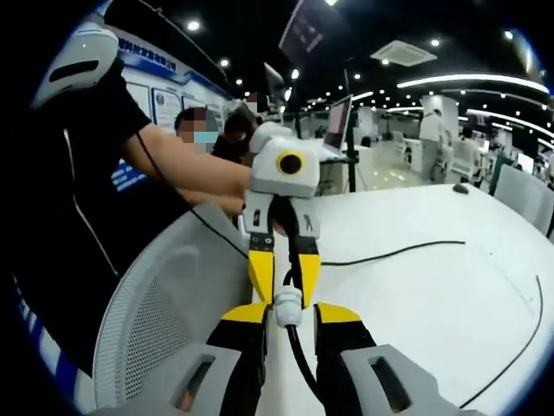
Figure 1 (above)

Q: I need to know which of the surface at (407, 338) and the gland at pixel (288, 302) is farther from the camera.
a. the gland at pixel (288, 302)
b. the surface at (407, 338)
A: b
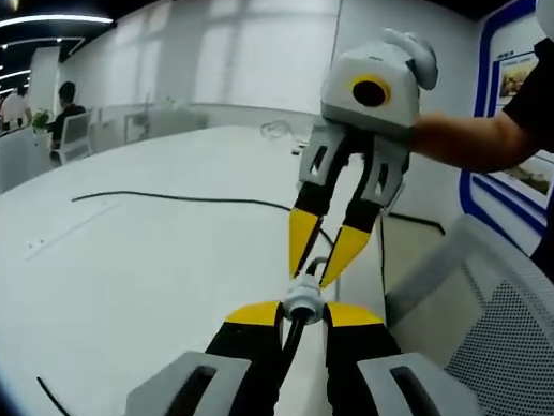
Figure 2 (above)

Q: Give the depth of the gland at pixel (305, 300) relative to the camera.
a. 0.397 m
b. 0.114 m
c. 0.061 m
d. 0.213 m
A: b
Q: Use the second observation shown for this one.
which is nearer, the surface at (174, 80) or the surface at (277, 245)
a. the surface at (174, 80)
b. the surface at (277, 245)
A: b
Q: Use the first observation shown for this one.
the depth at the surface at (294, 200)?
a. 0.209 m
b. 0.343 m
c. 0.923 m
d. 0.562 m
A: a
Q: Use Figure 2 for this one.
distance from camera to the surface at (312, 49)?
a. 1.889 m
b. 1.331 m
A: a
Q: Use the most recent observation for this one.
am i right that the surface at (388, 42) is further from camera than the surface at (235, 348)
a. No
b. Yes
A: b
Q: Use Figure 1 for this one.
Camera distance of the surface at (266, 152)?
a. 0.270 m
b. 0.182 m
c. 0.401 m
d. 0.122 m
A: b
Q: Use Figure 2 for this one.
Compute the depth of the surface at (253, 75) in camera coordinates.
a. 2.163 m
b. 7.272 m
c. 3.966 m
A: a
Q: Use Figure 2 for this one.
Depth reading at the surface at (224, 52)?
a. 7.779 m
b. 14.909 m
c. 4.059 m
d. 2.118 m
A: d
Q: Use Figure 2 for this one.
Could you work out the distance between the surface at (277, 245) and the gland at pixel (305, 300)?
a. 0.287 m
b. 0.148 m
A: a
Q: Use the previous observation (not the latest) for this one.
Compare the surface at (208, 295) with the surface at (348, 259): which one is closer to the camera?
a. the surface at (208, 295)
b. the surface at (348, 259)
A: a
